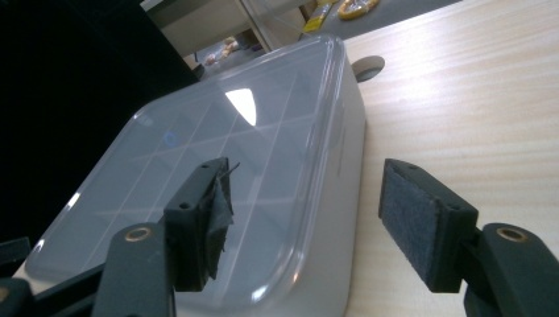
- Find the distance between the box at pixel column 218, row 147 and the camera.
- approximately 28.7 centimeters
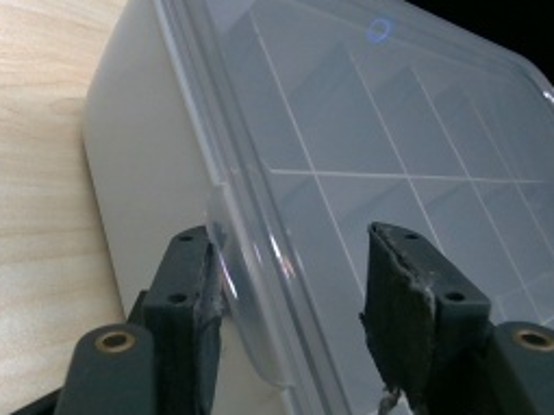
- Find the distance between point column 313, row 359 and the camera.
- approximately 7.9 centimeters
